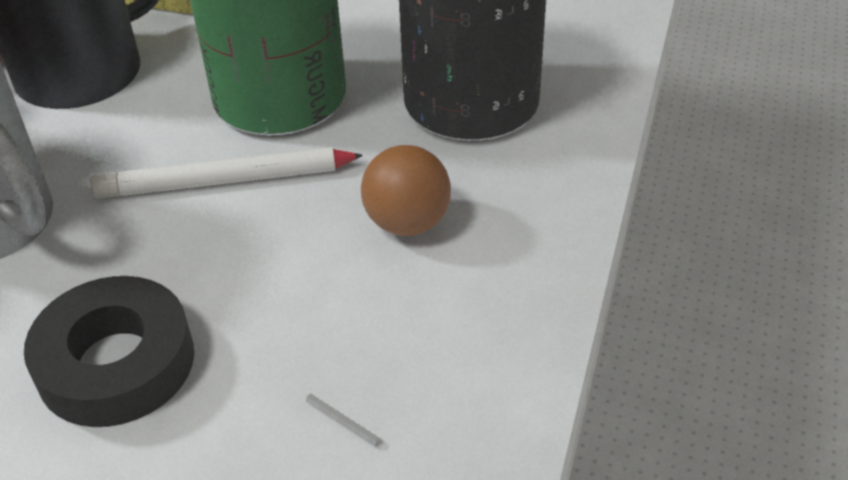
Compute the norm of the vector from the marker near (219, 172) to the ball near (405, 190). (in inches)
4.2 in
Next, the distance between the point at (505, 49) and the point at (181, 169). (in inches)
6.7 in
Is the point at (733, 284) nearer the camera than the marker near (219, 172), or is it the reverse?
the marker near (219, 172)
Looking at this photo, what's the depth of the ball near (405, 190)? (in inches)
18.5 in
